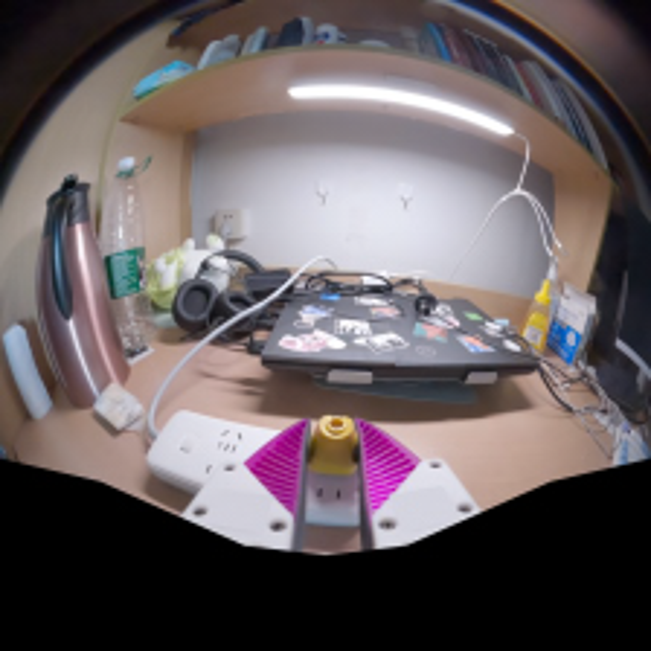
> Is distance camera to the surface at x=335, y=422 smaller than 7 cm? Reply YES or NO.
NO
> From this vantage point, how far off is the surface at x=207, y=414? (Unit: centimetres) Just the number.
24.0
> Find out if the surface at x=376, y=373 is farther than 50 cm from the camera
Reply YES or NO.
NO
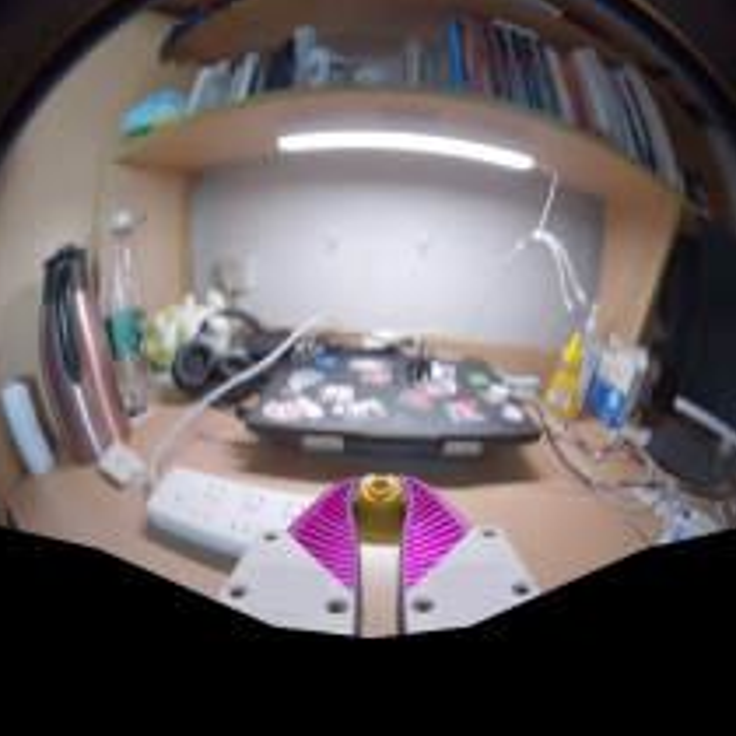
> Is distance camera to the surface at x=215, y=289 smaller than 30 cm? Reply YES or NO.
NO
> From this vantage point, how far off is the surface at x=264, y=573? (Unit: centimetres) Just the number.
7.2
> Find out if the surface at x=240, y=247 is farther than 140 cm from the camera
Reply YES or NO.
NO
